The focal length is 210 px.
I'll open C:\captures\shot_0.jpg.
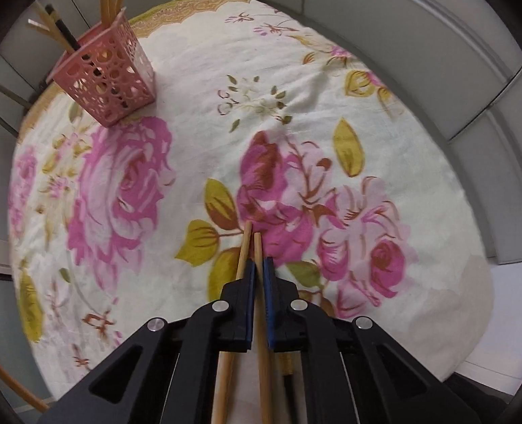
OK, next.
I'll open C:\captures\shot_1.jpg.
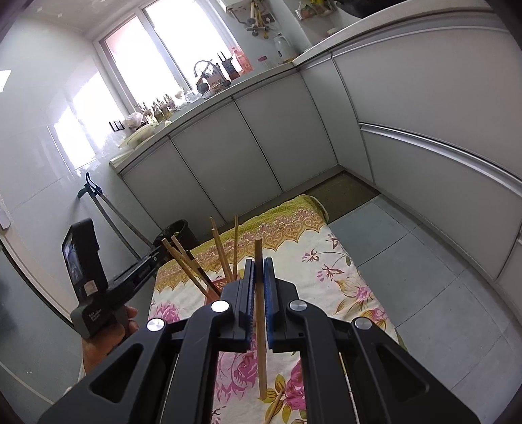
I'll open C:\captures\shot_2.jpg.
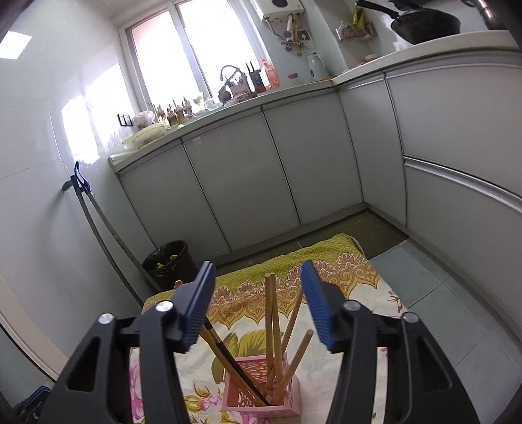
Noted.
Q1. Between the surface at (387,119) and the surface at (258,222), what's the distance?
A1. around 0.781 m

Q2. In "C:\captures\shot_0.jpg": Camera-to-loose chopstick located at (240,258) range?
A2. around 0.125 m

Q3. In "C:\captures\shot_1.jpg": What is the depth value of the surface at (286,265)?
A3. around 0.479 m

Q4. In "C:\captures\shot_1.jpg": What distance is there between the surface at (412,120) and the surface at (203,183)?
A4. around 1.058 m

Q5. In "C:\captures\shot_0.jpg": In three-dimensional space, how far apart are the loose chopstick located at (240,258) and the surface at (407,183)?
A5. around 0.137 m

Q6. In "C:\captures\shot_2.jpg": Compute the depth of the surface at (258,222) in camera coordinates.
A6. around 1.072 m

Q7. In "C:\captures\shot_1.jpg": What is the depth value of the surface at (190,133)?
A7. around 1.018 m

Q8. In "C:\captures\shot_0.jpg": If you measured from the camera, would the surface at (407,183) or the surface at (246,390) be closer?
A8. the surface at (246,390)

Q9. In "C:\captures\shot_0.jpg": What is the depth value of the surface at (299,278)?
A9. around 0.123 m

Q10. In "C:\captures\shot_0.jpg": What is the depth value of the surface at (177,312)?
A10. around 0.121 m

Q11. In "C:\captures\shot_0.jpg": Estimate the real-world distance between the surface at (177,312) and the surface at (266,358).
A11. around 0.067 m

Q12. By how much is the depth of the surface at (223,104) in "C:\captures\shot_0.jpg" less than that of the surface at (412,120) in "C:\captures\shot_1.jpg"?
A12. 0.281 m

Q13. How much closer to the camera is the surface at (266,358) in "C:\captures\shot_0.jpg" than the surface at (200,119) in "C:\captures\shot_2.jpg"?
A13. 0.738 m

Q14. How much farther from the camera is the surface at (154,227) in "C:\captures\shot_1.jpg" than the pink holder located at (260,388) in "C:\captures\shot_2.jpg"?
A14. 0.989 m

